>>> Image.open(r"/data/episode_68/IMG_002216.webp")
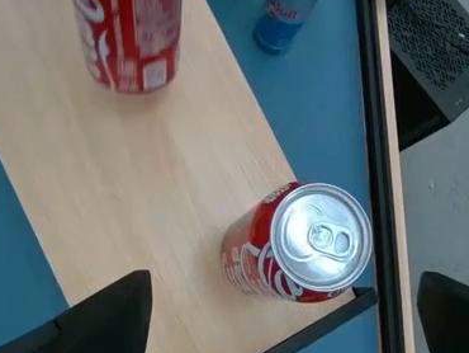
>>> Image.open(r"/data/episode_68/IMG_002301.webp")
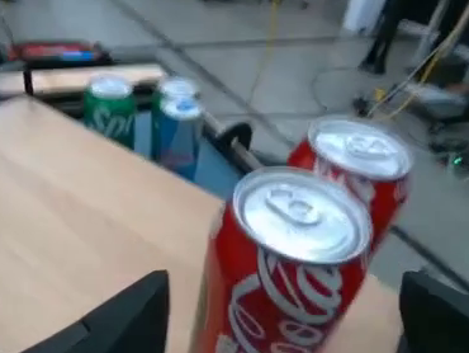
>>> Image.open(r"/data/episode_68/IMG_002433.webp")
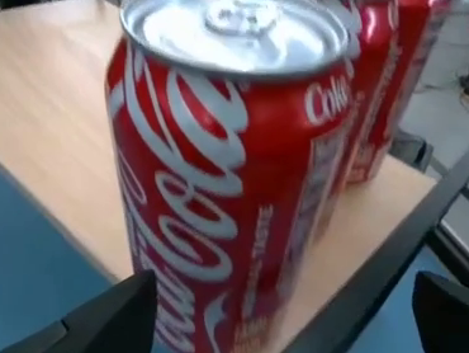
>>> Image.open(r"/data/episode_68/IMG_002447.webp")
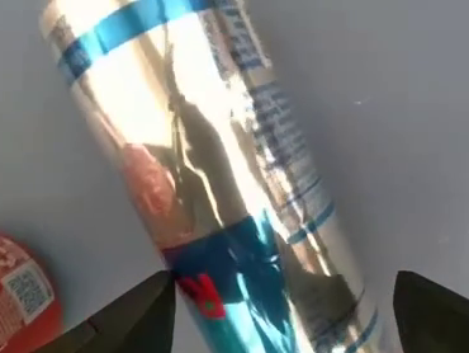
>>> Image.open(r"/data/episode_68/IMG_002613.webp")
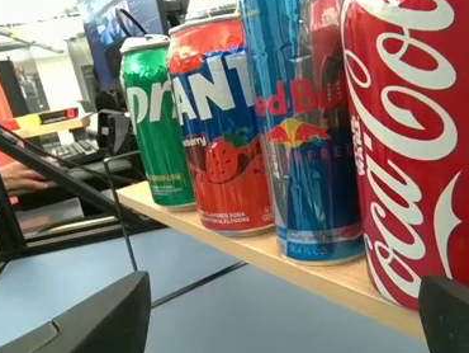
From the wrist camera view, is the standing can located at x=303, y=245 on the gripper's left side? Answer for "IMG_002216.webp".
no
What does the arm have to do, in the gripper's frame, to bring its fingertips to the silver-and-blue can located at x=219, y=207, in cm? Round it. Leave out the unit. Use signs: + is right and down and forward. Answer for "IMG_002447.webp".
-2, -3, -1
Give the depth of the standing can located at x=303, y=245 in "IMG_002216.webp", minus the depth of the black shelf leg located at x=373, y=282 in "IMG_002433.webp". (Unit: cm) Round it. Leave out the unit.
3
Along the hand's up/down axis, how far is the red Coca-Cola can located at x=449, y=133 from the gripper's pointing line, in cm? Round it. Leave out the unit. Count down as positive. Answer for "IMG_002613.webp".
-4
